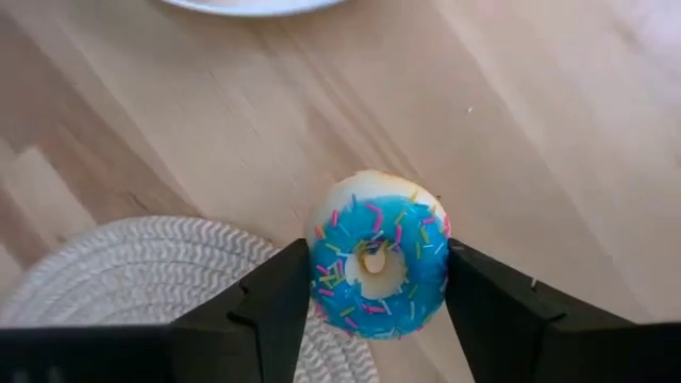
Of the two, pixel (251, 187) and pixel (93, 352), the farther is pixel (251, 187).
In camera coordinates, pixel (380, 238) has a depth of ten centimetres.
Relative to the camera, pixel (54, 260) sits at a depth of fifteen centimetres.
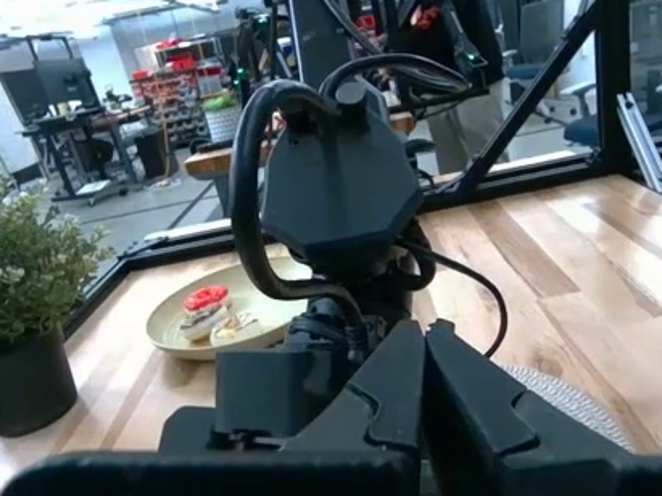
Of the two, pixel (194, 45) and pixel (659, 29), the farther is pixel (194, 45).
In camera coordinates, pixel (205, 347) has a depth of fifty-three centimetres.
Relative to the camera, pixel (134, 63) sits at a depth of four hundred thirteen centimetres.
